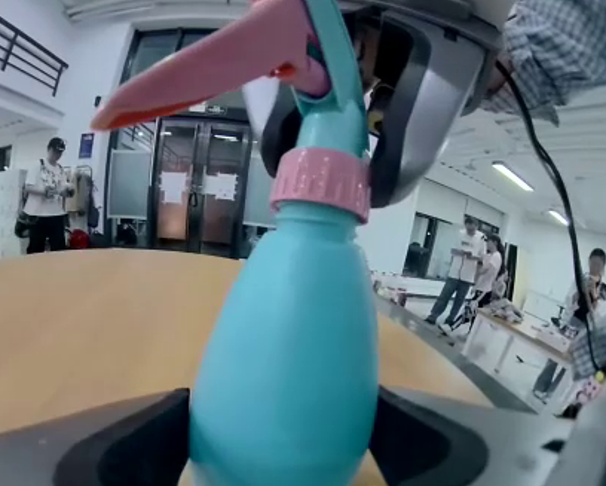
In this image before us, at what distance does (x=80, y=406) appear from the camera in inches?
3.09

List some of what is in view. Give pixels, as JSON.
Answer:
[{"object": "turquoise spray bottle", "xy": [285, 379]}]

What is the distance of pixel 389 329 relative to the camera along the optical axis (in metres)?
0.340

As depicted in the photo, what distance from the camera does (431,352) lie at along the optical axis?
0.278 metres

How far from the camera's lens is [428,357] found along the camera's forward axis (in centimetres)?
26.4
